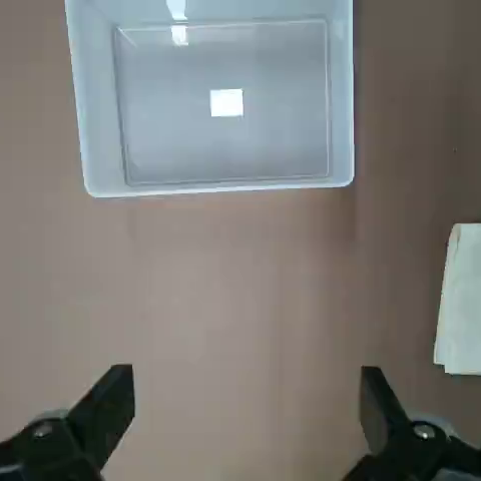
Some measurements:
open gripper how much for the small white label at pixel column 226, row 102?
45 mm
